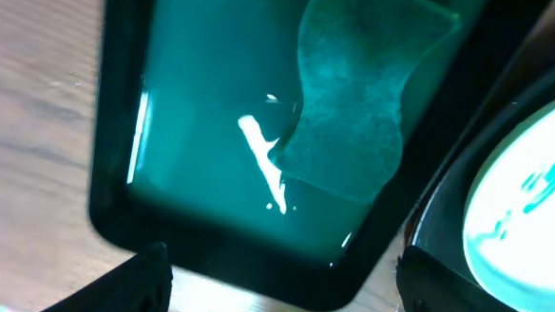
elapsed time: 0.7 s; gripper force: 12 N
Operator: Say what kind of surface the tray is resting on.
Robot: It rests on a light surface with a wood-grain look.
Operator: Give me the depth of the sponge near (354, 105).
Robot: 16.7 cm
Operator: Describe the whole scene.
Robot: A dark-rimmed tray with a shiny green inside sits on a light wood-grain surface, and a flat green piece that looks like a sponge or cloth lies in it. To the right is part of a round white item with turquoise markings, next to something black. Two dark, blurry gripper tips show at the bottom edge.
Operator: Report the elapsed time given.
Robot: The elapsed time is 0.7 s.
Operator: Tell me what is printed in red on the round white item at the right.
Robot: The markings on the round white item are turquoise, not red.
